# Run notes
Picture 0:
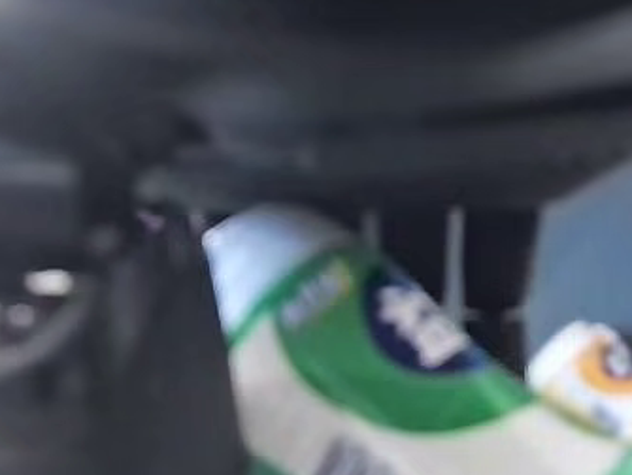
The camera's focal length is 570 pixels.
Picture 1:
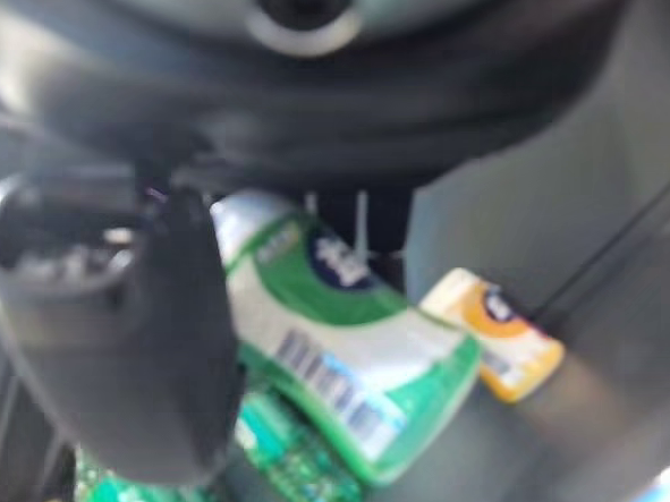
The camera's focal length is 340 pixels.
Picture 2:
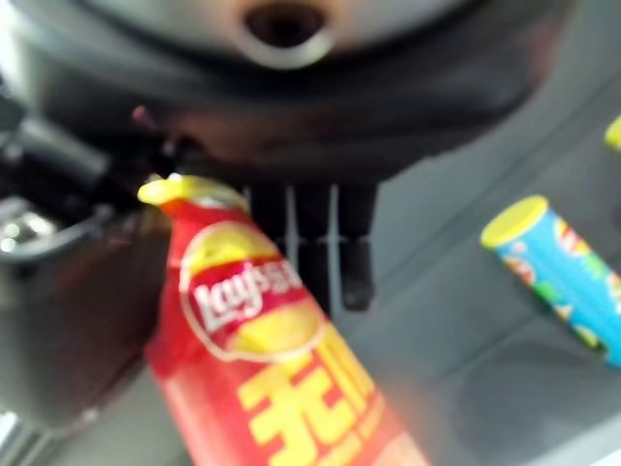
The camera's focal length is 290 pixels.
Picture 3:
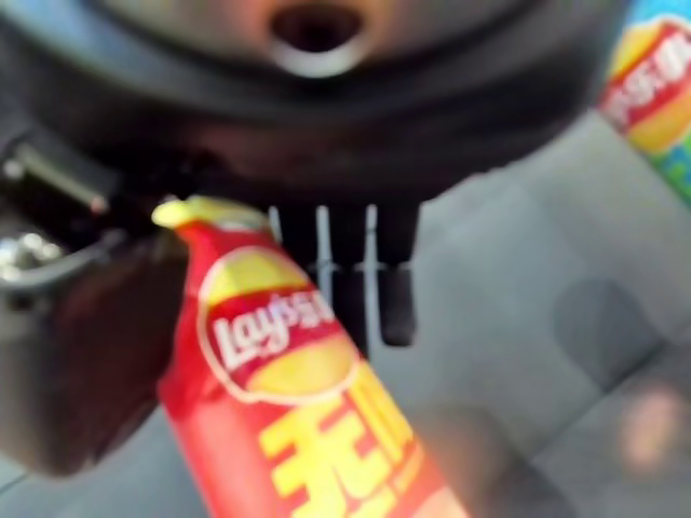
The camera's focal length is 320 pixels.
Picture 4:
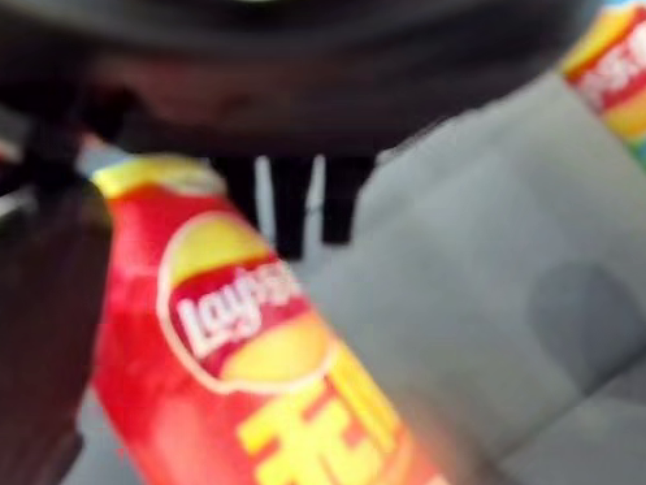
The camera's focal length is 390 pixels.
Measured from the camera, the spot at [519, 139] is thirty-one centimetres away.
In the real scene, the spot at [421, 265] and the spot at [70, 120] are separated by twenty-six centimetres, point to point.
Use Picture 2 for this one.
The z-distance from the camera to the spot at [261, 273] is seven centimetres.
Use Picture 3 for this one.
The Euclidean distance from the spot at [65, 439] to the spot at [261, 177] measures six centimetres.
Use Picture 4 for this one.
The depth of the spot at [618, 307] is twenty-eight centimetres.
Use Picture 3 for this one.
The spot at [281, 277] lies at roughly eight centimetres from the camera.
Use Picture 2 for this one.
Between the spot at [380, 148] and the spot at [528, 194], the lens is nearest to the spot at [380, 148].
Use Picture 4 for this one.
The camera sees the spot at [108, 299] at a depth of seven centimetres.
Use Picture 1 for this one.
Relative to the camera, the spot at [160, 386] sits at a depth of five centimetres.
